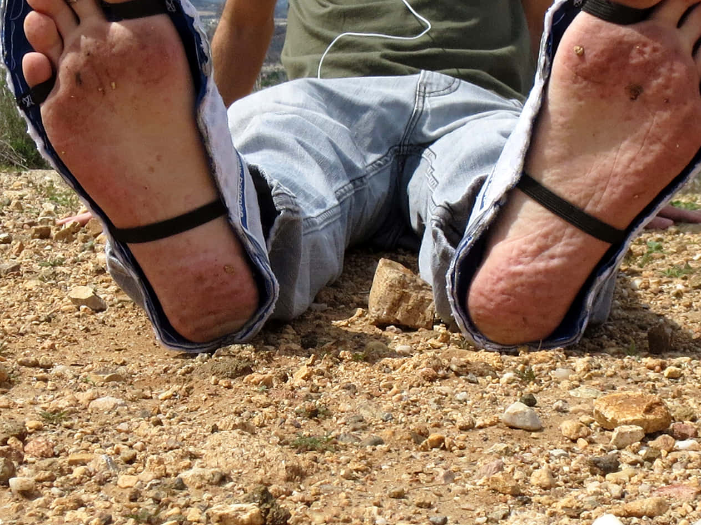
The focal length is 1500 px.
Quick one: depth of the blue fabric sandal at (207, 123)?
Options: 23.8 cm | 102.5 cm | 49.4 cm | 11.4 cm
102.5 cm
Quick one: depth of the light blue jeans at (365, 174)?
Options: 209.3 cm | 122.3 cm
122.3 cm
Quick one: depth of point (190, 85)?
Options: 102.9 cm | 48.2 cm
102.9 cm
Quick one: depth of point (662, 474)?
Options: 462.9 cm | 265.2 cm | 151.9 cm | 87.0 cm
87.0 cm
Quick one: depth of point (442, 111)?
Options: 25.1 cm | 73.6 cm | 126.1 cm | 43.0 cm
126.1 cm
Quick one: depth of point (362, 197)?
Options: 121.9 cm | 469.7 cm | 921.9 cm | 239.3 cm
121.9 cm
